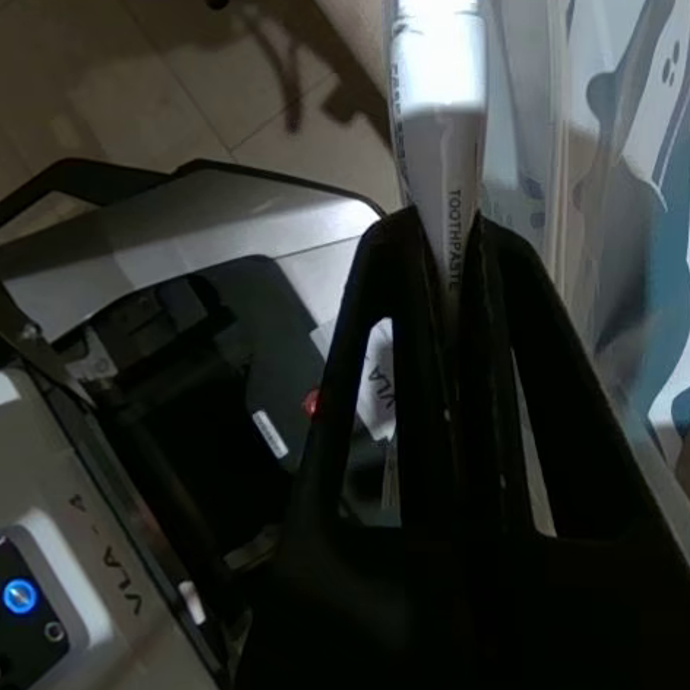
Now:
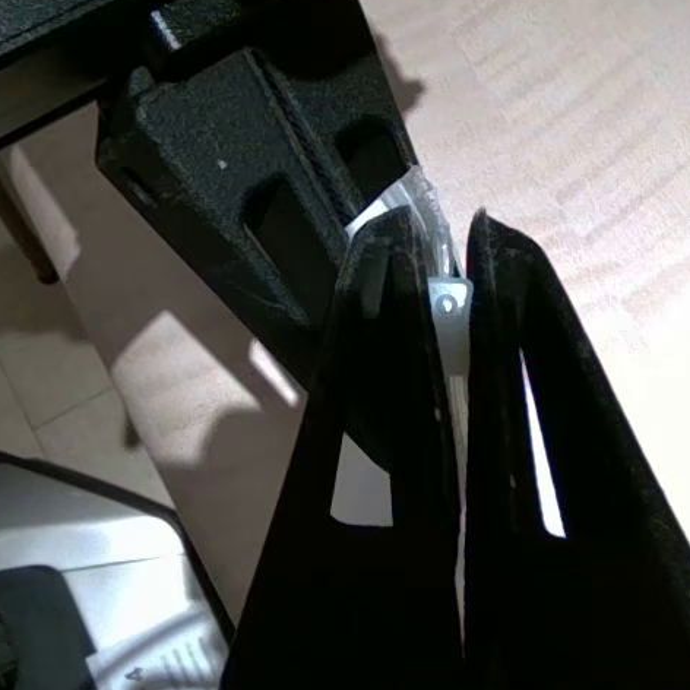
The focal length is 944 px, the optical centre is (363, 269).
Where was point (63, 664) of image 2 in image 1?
[290, 341]
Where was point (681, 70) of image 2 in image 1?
out of view
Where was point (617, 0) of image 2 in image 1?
out of view
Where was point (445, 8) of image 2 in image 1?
out of view
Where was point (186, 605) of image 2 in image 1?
hidden
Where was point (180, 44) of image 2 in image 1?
moved
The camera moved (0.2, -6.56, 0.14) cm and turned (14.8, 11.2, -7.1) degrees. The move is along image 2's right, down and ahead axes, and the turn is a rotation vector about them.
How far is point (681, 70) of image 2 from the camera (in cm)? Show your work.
In image 1: out of view, so can't triangulate
Depth ≈ 28.0 cm
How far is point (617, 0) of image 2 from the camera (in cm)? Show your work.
In image 1: out of view, so can't triangulate
Depth ≈ 28.5 cm
